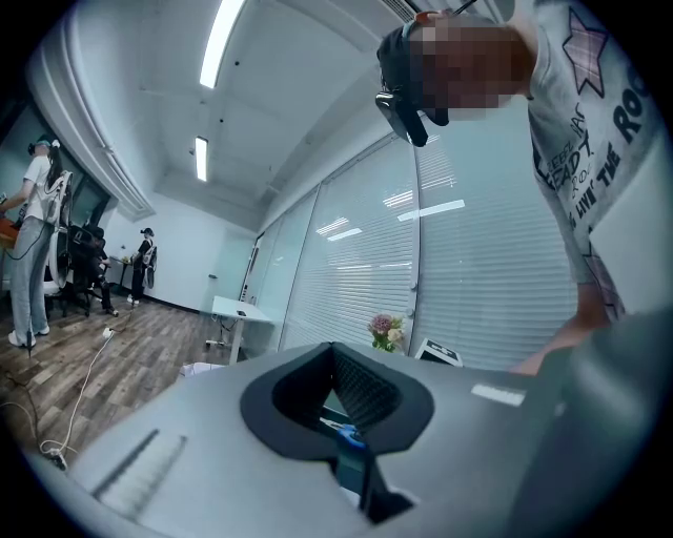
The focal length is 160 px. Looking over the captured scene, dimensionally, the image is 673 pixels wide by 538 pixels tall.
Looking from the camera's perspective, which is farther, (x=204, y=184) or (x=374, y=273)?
(x=204, y=184)

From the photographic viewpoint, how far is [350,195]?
1.189 metres

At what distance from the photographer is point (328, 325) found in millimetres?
919

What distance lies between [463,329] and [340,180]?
149.6 cm

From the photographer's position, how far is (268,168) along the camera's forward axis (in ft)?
9.710

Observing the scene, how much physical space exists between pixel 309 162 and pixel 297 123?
2.299 ft

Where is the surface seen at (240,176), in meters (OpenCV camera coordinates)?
(-2.295, -2.210, 3.218)

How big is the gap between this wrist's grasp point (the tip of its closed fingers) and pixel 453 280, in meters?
0.577

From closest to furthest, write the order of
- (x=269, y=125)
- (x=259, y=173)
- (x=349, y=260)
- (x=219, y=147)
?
(x=349, y=260) < (x=269, y=125) < (x=219, y=147) < (x=259, y=173)

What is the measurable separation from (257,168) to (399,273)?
3758 mm

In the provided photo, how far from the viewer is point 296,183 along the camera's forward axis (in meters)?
2.658

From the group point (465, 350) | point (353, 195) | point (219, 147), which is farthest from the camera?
point (219, 147)

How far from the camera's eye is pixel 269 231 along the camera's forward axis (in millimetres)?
3158

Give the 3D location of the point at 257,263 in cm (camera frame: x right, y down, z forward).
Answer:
(-163.9, -7.7, 315.2)

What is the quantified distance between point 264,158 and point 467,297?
145.90 inches

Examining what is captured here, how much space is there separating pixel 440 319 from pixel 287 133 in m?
3.126

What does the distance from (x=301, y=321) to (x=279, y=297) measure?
583mm

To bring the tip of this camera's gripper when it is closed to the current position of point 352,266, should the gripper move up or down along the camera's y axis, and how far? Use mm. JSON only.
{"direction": "up", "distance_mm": 56}

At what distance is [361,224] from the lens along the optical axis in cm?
98.6

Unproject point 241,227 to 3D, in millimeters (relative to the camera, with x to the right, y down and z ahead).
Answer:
(-2566, -1082, 3932)

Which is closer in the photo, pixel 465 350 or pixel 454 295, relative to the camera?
pixel 465 350

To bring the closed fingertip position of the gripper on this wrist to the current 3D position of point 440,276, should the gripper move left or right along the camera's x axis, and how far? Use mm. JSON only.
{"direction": "right", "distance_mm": 392}

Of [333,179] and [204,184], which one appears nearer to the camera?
[333,179]

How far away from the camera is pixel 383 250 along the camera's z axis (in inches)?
30.87

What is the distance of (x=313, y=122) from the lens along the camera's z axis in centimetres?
189.0

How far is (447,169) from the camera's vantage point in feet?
2.017

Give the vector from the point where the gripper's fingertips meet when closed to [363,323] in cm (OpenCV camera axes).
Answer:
(12.8, 21.9, 62.8)
